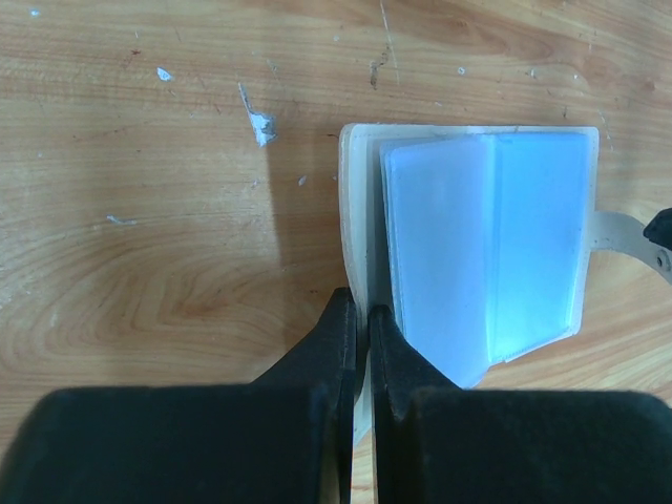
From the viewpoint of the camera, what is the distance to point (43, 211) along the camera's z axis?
11.6 cm

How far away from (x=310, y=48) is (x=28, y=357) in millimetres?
115

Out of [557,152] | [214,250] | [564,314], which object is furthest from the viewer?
[564,314]

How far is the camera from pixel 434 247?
0.145 m

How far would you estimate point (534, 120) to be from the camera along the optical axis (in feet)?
0.622

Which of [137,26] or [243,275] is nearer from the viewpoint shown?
[137,26]

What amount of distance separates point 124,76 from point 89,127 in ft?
0.051

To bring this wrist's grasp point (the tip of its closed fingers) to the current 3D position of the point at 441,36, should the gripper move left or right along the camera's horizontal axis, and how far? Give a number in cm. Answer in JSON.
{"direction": "right", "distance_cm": 2.7}

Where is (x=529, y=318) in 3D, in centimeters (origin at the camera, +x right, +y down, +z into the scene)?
(8.7, 3.0, 19.7)

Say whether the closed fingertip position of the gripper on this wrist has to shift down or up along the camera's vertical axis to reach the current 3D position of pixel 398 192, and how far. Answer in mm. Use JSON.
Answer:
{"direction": "up", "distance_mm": 37}

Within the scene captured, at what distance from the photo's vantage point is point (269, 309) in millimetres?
148

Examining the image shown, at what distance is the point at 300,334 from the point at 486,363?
0.080 m

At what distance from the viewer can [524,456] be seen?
0.100ft

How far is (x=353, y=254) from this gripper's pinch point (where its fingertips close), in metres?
0.029

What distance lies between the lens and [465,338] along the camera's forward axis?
167 millimetres

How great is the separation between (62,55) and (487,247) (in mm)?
142

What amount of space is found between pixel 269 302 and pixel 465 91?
10.7 cm

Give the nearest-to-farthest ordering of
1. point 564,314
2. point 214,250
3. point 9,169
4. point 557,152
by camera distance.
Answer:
point 9,169 < point 214,250 < point 557,152 < point 564,314

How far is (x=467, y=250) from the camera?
0.522 ft

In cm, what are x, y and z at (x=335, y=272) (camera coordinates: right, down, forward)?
(0.0, 0.7, 15.7)

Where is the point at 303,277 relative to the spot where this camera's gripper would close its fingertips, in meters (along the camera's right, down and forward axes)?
(-0.021, -0.011, 0.003)

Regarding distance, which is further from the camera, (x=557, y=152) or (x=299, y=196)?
(x=557, y=152)

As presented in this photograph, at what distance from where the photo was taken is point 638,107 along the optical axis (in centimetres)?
22.3

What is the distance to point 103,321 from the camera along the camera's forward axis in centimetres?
12.6

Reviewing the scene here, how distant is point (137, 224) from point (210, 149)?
0.093 feet

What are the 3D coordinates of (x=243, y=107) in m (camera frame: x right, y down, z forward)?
(-0.026, -0.041, 0.133)

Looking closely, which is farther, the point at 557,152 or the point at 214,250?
the point at 557,152
